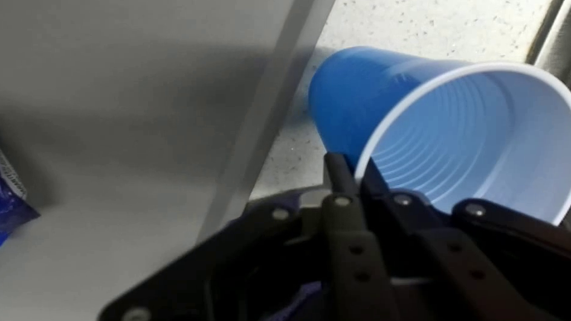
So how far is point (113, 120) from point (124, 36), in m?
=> 0.056
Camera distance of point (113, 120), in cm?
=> 28.1
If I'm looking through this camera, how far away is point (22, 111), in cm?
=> 26.9
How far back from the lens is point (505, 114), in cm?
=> 19.2
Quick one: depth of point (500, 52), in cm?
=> 30.6
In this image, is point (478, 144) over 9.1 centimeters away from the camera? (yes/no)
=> Yes
